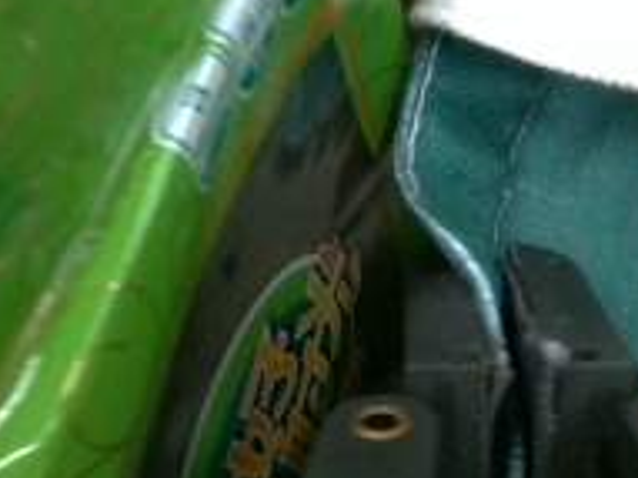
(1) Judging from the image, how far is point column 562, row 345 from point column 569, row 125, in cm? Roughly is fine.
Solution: Best guess: 8 cm.
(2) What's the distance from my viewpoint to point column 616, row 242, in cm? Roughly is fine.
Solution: About 14 cm.
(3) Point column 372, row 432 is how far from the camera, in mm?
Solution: Close to 70 mm.
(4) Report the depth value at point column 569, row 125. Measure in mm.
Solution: Around 149 mm.
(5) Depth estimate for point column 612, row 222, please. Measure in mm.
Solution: Its depth is about 144 mm.
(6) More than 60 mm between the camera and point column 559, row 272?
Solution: Yes.
